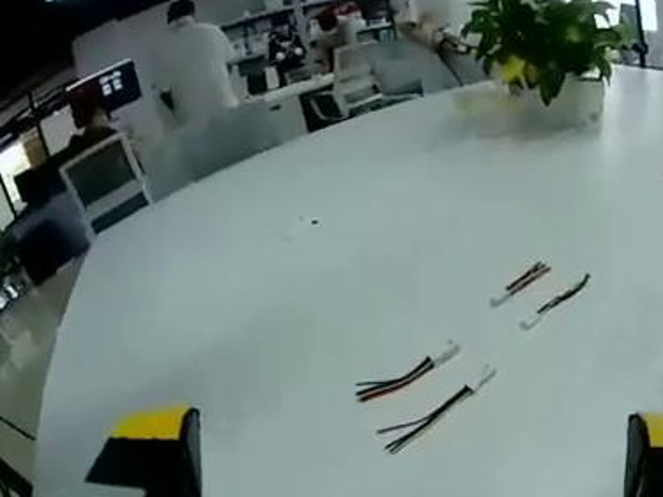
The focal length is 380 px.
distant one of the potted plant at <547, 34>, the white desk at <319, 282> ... The potted plant.
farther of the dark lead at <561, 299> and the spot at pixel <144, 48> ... The spot at pixel <144, 48>.
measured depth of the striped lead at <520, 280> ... 32.2 centimetres.
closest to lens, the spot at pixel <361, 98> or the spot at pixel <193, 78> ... The spot at pixel <193, 78>.
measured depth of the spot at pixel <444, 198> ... 51.9 centimetres.
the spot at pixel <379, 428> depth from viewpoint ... 24.9 centimetres.
